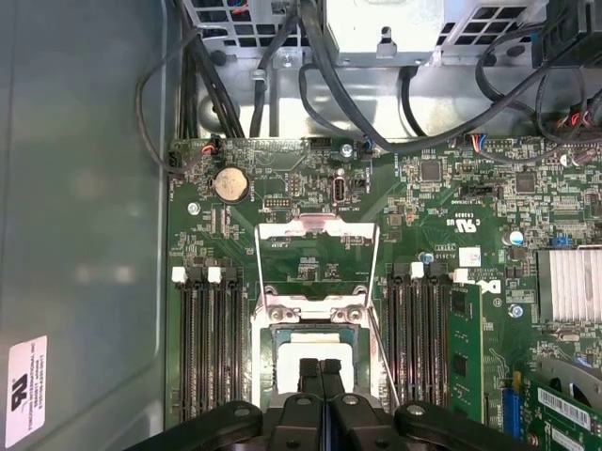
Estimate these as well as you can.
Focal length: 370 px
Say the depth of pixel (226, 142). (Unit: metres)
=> 0.234
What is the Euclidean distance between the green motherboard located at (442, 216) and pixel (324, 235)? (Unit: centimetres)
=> 7.3
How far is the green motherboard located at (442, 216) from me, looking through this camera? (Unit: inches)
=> 9.0
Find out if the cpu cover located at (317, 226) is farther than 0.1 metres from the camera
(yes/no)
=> yes
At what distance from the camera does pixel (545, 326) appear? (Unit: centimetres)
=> 22.1
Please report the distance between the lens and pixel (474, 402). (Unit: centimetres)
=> 19.2
